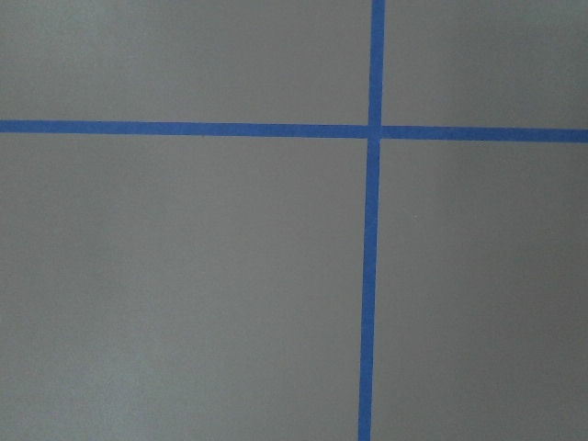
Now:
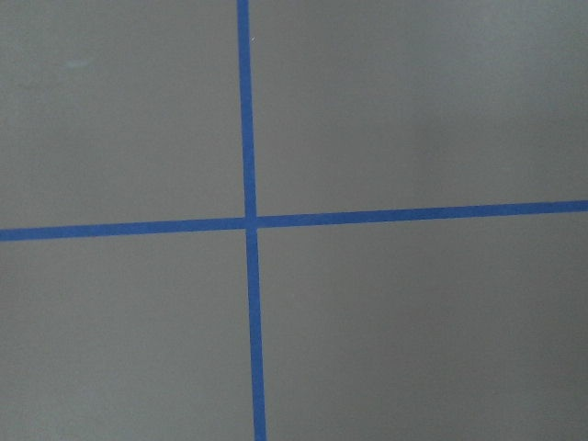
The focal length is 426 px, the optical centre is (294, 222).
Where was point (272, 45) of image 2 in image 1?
out of view
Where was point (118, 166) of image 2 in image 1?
[234, 60]
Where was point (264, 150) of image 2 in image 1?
[396, 49]
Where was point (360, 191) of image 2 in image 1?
[504, 104]
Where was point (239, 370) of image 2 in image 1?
[347, 292]
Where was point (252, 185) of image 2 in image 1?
[379, 89]
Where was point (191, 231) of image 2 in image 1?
[307, 136]
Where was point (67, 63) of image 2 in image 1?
out of view
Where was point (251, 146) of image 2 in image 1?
[381, 45]
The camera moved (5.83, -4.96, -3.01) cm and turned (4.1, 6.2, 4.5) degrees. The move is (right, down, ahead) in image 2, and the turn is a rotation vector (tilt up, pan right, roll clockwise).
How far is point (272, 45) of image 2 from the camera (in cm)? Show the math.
In image 1: out of view, so can't triangulate
Estimated depth ≈ 37.4 cm
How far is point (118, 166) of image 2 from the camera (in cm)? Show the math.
In image 1: (234, 60)
Lens distortion: small
Corrected for the turn = (234, 60) rotated by (-4.1, -6.2, -4.5) degrees = (177, 98)
Parallax in y = 98 - 166 = -68 px
Pixels from centre = 98 - 222 = -124 px
Depth = (focal length × move down - pixels from centre × move ahead) / parallax = (426 × (-4.96) - (-124) × (-3.01)) / (-68) = (-2112.96 - 373.24) / (-68) = -2486.2 / (-68) = 36.6 cm
